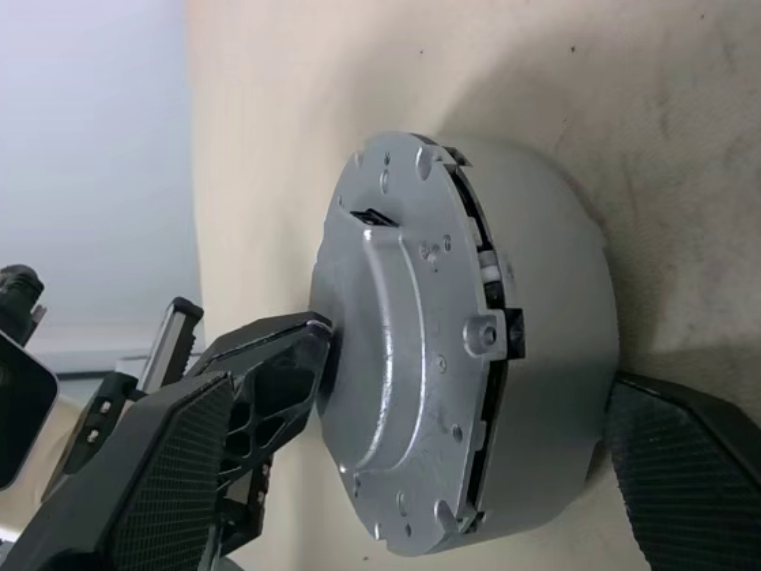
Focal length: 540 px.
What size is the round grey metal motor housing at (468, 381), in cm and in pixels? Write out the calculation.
Actual size ≈ 6.8 cm
Endpoints: (451, 147), (480, 541)
Size in pixels = √((480 − 451)² + (541 − 147)²) = 395 px
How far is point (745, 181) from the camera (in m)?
0.078
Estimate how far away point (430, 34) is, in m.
0.149
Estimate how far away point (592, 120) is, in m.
0.100
